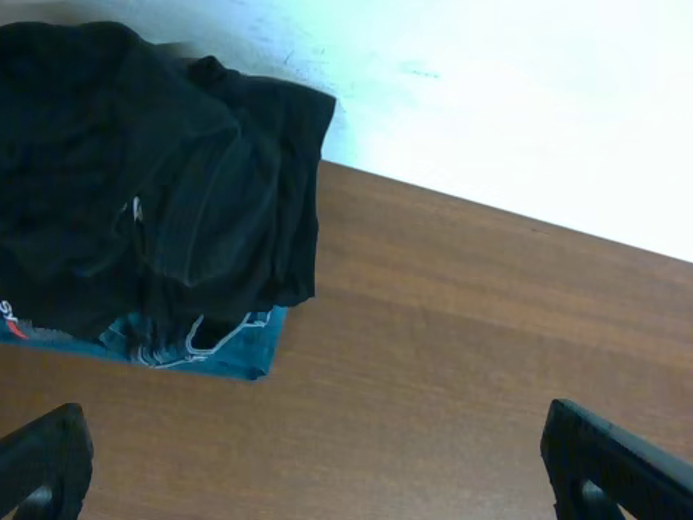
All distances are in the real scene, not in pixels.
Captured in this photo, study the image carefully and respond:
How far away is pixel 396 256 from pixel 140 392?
0.300m

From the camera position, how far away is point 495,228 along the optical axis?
588 mm

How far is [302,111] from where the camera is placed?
1.367 ft

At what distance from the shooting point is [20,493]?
0.071 m

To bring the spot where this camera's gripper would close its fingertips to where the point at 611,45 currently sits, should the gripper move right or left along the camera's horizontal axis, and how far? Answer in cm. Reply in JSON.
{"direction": "right", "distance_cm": 20.3}

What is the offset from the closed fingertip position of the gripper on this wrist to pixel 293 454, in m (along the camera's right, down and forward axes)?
(-0.044, 0.150, 0.346)

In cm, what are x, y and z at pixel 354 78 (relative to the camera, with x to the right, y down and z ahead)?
(0.6, -16.2, 42.0)

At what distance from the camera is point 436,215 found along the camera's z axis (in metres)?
0.571

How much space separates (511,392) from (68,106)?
0.493 metres

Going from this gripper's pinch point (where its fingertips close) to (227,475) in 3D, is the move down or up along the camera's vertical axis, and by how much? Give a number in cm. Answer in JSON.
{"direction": "down", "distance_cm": 16.3}

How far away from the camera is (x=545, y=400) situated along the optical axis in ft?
1.749

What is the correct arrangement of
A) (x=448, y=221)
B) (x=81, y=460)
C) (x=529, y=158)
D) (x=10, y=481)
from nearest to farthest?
(x=10, y=481)
(x=81, y=460)
(x=529, y=158)
(x=448, y=221)

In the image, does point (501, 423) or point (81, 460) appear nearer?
point (81, 460)

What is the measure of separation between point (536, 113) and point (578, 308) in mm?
267

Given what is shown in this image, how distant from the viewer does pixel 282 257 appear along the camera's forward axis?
38.2 cm

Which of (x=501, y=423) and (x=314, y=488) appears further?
(x=501, y=423)

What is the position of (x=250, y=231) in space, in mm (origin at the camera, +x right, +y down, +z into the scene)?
(-67, -20, 325)

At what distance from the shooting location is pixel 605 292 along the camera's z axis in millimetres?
604

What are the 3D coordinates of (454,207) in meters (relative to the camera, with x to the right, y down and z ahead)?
(0.130, -0.064, 0.581)

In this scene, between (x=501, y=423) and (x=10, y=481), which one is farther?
(x=501, y=423)

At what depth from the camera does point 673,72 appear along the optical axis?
1.229 feet

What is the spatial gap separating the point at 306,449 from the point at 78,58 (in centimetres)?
37.3

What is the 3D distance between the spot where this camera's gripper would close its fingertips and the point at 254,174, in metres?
0.252

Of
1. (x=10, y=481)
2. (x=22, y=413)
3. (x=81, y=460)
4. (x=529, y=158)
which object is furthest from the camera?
(x=529, y=158)

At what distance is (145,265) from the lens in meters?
0.294

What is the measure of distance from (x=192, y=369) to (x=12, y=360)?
157 millimetres
